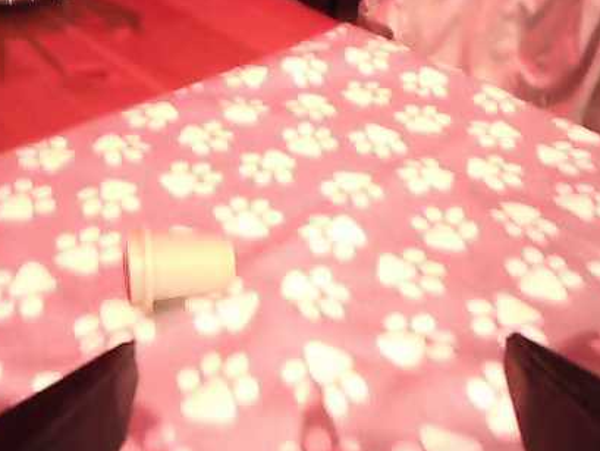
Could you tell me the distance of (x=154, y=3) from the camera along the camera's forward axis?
0.54 metres

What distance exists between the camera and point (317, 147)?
383mm

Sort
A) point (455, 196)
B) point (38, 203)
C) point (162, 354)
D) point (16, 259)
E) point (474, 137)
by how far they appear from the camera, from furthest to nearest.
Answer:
point (474, 137) > point (455, 196) > point (38, 203) > point (16, 259) > point (162, 354)

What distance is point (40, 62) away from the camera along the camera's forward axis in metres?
0.45

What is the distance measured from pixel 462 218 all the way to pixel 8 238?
0.729ft

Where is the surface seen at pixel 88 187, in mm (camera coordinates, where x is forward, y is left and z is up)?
(342, 110, 20)

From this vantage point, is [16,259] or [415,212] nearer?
[16,259]

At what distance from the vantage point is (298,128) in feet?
1.30

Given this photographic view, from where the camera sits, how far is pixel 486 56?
2.005ft

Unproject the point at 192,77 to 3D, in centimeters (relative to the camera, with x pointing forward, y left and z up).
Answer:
(44.6, 7.3, 10.1)

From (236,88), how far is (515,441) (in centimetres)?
27.7

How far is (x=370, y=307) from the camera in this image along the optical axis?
0.29m

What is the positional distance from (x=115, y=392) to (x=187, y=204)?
224mm

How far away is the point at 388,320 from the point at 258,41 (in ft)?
0.93

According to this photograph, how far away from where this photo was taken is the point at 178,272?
0.27m

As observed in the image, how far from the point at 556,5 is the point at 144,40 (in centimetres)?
33.9

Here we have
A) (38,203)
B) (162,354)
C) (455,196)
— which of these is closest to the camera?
(162,354)

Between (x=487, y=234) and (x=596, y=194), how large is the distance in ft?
0.25

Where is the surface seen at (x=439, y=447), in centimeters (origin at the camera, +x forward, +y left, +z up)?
(23.8, -4.9, -7.8)

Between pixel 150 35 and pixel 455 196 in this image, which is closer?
pixel 455 196

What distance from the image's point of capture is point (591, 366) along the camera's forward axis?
26.1 cm

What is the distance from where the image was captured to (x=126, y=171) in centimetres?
35.4

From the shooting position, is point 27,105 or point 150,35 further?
point 150,35
